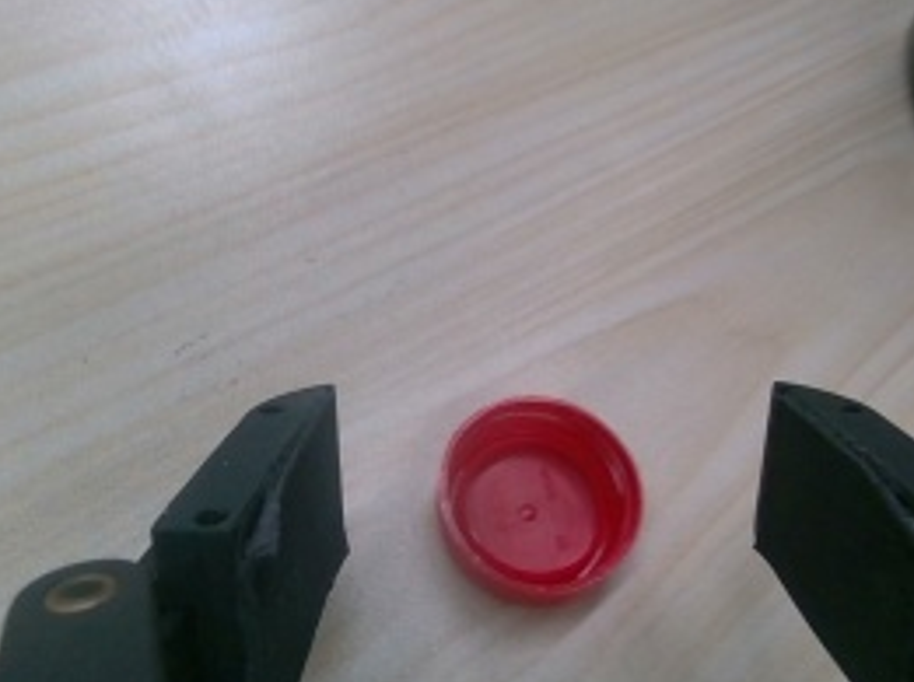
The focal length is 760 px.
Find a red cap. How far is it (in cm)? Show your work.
Location: (537, 480)
Endpoints: (492, 407), (583, 588)
Size in pixels = sqrt((583 - 492)^2 + (588 - 407)^2) = 203 px
Actual size ≈ 3.4 cm
Depth = focal length * actual size / size in pixels = 760 * 3.4 / 203 = 12.7 cm
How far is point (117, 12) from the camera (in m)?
0.17
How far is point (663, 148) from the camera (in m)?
0.18
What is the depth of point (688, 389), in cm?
14.9
